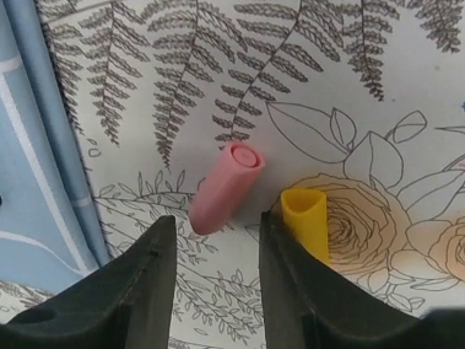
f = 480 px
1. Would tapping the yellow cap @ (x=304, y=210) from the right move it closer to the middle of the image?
Yes
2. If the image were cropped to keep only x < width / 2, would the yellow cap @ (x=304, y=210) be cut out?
Yes
